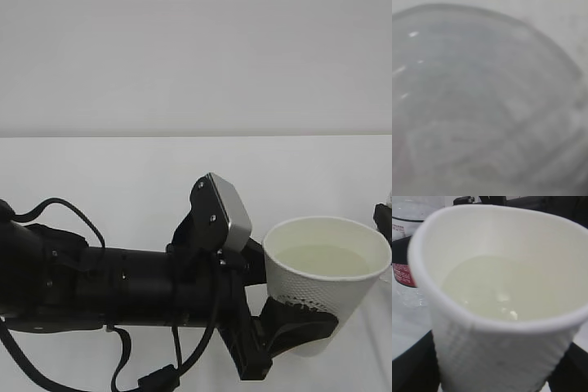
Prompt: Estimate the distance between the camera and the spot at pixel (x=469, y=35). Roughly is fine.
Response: Around 30 cm.

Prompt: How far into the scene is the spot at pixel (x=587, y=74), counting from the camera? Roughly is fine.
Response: Around 28 cm.

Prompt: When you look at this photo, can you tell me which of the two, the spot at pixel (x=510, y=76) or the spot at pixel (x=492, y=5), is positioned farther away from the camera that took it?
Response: The spot at pixel (x=492, y=5).

